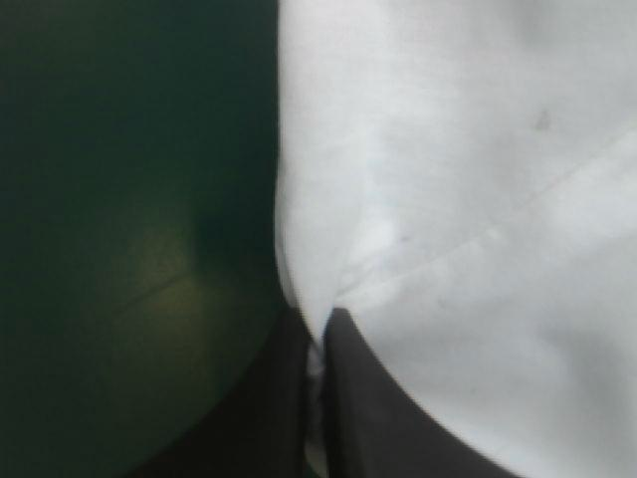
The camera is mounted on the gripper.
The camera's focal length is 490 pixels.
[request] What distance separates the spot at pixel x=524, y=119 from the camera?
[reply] It's 6.1 inches away.
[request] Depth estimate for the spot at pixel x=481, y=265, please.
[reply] 6.2 inches, roughly.
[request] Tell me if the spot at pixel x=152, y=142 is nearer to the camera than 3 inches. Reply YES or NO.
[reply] NO.
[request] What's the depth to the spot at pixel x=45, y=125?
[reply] It's about 6.2 inches away.
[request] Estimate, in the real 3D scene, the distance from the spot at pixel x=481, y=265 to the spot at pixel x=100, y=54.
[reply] Somewhere around 5.4 inches.
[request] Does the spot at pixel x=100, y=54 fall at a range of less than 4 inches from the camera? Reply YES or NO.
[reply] NO.
